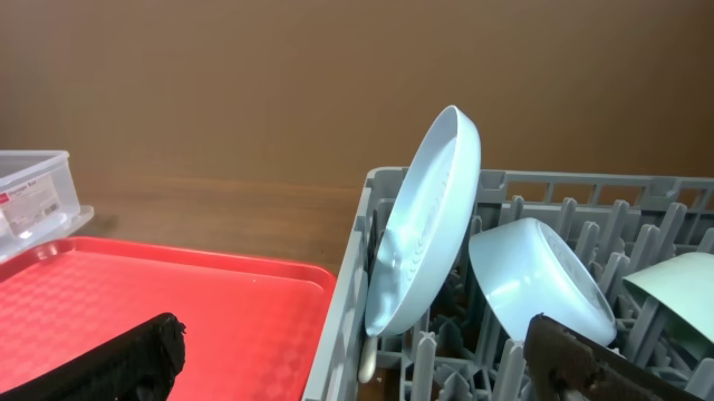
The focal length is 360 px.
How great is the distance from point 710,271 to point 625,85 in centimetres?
39.9

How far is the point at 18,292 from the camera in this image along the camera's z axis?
0.40 m

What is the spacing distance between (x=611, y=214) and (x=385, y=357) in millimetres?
297

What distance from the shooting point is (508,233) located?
0.884 feet

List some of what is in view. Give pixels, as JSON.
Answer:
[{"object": "plate", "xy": [430, 224]}]

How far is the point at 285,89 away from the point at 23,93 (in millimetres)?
545

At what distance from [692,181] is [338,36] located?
0.49 metres

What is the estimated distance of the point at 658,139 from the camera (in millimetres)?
539

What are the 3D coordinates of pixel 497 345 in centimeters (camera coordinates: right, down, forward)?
(11.1, 11.4, 28.0)

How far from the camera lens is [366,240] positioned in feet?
1.08

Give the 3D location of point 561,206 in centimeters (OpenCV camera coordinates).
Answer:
(24.4, 0.9, 42.2)

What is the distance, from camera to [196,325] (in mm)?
351

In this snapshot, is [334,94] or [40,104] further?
[40,104]

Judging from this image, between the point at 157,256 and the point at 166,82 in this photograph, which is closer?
the point at 157,256

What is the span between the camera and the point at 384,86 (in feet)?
1.89

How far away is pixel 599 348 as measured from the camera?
7.2 centimetres

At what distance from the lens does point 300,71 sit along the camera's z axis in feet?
1.94

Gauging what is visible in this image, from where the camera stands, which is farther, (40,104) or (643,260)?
(40,104)
